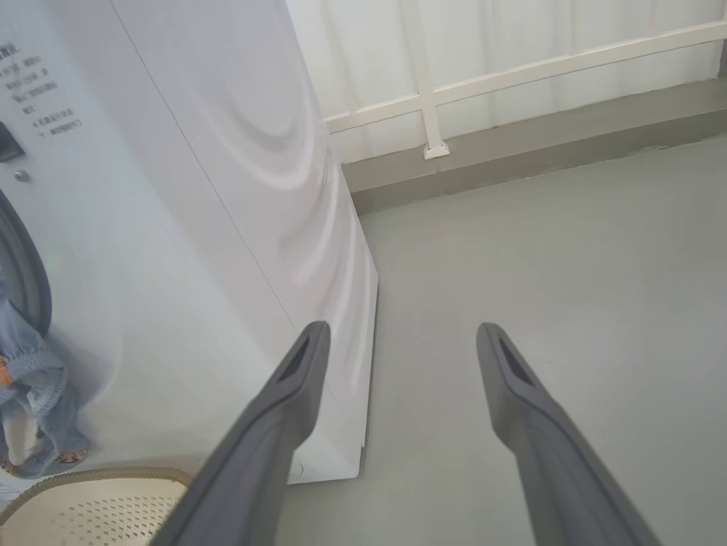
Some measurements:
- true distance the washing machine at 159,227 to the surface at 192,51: 14.8cm.
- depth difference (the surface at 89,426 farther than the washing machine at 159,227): 14.7cm.
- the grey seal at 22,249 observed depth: 29.5cm.
